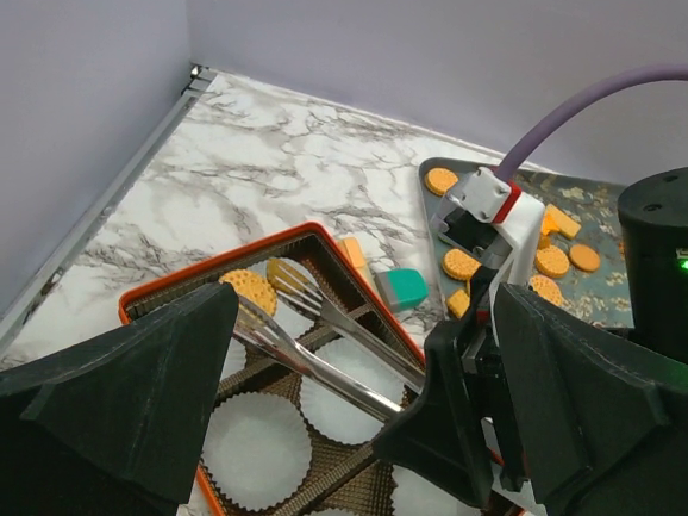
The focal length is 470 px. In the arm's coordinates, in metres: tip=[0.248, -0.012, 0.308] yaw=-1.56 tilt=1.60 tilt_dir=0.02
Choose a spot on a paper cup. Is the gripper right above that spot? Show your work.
Paper cup: pixel (257, 447)
Where the gripper would land: (279, 497)
Offset right in the picture ≈ -0.022 m
Offset up in the picture ≈ 0.039 m
Picture right, in the arm's axes = (cos(yaw), sin(yaw)) = (cos(-1.56), sin(-1.56)) = (0.011, -1.000)
Picture up, in the arm's axes = (-sin(yaw), cos(yaw)) = (1.000, 0.011)
Move = offset right · picture right + offset up · picture up = -0.022 · (0.011, -1.000) + 0.039 · (1.000, 0.011) = (0.039, 0.022) m
New position = tip + move = (0.248, -0.012) + (0.039, 0.022) = (0.287, 0.010) m
Distance to move = √(0.039² + 0.022²) = 0.045 m
Lined up (within 0.02 m)? 0.045 ≥ 0.02, so no
